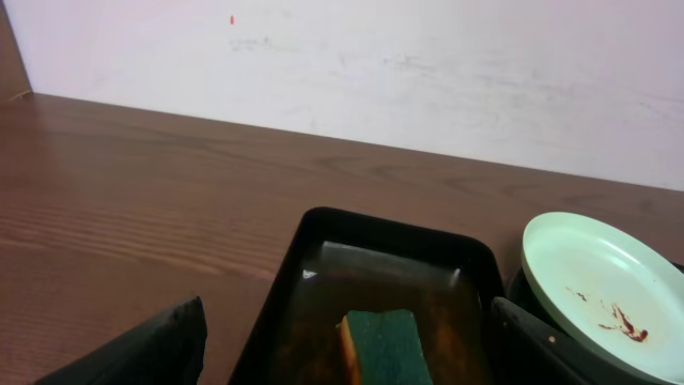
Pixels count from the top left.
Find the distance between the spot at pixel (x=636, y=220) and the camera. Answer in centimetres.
52cm
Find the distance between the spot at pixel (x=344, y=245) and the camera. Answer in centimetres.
37cm
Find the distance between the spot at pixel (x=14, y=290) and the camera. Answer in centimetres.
27cm
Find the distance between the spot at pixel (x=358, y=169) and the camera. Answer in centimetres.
53cm
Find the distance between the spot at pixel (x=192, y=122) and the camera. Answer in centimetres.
59cm
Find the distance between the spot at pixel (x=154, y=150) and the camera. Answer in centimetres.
49cm
